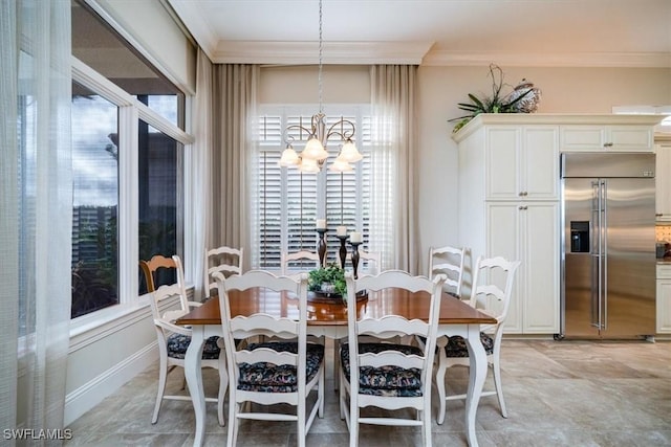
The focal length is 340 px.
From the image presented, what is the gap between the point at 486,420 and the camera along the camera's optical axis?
6.84 ft

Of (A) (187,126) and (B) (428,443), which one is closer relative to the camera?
(B) (428,443)

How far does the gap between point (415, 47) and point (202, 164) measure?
2.69 meters

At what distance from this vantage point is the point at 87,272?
2.32 m

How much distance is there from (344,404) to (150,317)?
6.19ft

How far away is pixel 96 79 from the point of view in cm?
224

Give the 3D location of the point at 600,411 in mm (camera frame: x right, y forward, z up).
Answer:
(1719, 2184, -1225)

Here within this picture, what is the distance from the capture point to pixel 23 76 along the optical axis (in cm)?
154

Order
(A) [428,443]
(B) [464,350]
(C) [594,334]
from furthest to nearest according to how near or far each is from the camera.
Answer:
(C) [594,334] > (B) [464,350] > (A) [428,443]

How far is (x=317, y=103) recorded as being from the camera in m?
4.00

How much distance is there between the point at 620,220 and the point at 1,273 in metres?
4.72

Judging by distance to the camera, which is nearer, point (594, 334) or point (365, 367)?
point (365, 367)

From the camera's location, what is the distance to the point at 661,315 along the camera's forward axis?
11.7ft

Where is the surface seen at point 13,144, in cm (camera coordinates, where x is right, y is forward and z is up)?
(-141, 147, 34)

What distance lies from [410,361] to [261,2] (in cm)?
324

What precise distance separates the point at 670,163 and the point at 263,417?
191 inches

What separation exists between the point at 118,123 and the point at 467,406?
3105 millimetres

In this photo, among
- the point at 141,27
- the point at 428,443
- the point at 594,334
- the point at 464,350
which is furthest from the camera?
the point at 594,334

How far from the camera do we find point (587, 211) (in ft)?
11.1

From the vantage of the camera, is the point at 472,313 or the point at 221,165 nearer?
the point at 472,313

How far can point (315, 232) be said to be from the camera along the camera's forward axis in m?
3.99

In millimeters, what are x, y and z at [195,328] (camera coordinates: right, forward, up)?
(-718, 1726, -538)

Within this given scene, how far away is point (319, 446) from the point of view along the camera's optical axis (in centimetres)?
183
